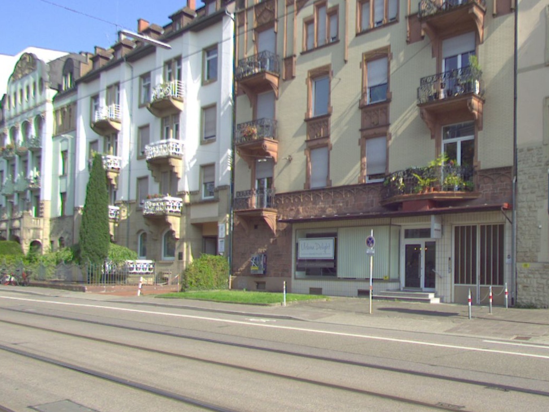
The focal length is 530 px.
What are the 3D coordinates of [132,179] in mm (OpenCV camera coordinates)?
(-9771, -1736, 39033)

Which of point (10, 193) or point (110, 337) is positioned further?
point (10, 193)

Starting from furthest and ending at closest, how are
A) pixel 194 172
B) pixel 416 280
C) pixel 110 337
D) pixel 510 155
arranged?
pixel 194 172 > pixel 416 280 > pixel 510 155 > pixel 110 337

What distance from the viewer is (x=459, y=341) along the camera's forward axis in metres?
11.8

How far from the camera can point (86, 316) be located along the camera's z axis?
661 inches

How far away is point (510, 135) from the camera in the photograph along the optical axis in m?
19.0

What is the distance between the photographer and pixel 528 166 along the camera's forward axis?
60.1 feet

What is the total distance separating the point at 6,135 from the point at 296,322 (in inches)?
1920

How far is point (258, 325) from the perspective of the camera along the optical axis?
1457 cm

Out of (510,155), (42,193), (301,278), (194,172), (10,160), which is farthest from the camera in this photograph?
(10,160)

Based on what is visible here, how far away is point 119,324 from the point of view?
14432mm

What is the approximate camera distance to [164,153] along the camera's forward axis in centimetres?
3550

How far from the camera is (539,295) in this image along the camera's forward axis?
57.2 feet

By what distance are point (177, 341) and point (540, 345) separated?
8.04 meters

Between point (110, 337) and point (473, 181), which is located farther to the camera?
point (473, 181)

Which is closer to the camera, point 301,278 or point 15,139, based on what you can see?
point 301,278

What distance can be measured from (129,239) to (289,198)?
1602cm

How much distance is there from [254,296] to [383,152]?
27.6 ft

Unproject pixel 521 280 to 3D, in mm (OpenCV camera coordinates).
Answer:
(8866, 2553, 17967)

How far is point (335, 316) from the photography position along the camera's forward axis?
56.3 ft

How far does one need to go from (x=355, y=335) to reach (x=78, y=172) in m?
37.2

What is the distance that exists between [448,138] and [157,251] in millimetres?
20038

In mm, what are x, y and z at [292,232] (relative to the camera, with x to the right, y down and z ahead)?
(923, 1326, 26802)
